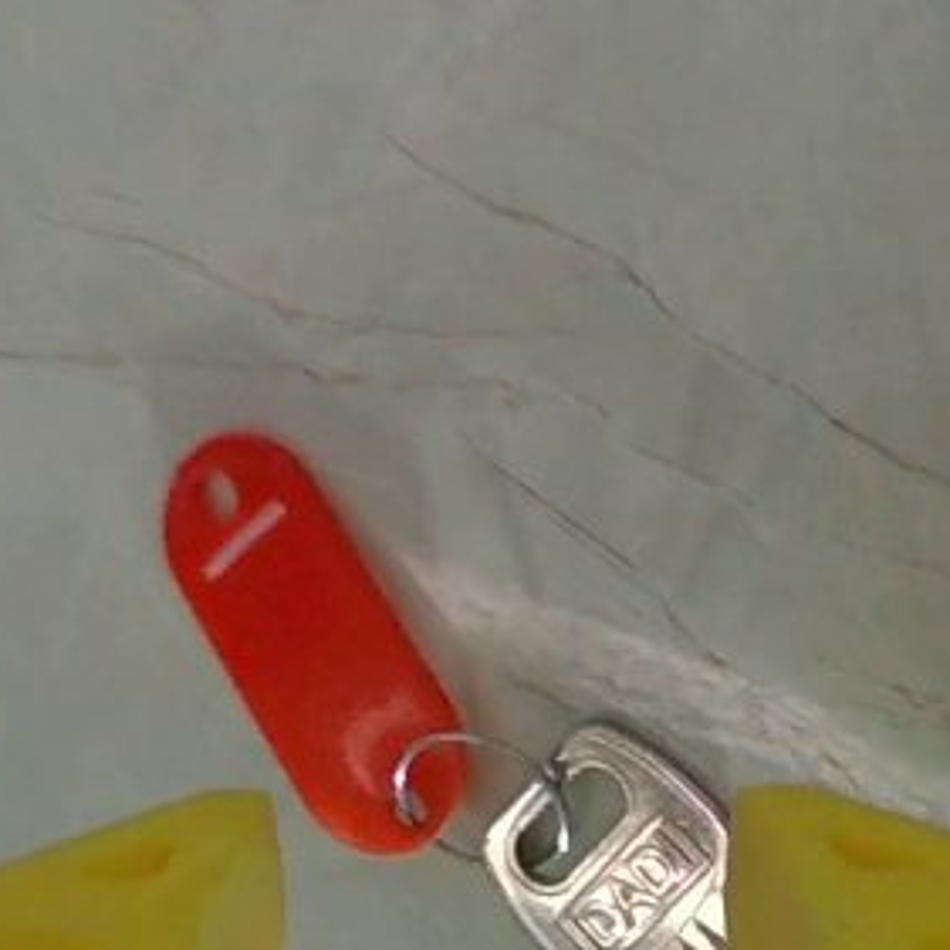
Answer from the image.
Query: Treated as a south-up map, would the red tag at x=326, y=664 lie to the south of the silver key at x=640, y=907?
1) yes
2) no
Result: 1
Query: To crop this photo so the silver key at x=640, y=907 stays in but the red tag at x=326, y=664 is cut off, which side should I trim from, right or left?
1) right
2) left
Result: 2
Query: After an up-down flip of the picture, where would the silver key at x=640, y=907 sit relative to the red tag at x=326, y=664: right or left?
1) left
2) right
Result: 2
